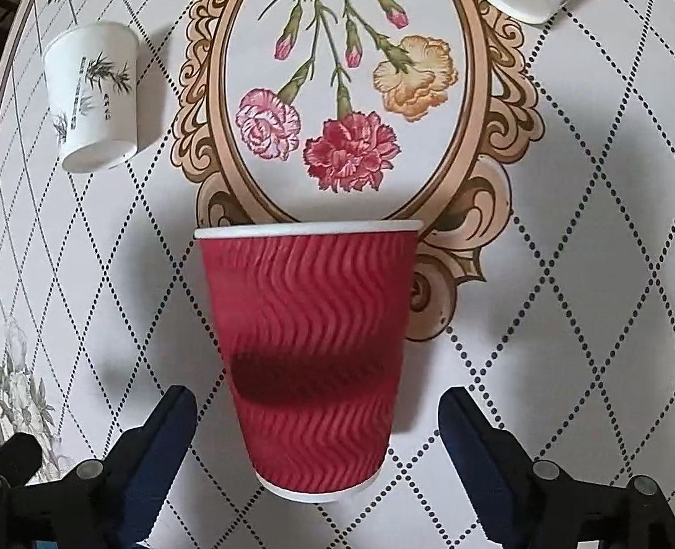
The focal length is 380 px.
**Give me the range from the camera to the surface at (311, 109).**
Approximately 7.6 inches

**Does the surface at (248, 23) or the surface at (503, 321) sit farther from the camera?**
The surface at (248, 23)

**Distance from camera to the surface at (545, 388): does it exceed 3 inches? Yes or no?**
Yes

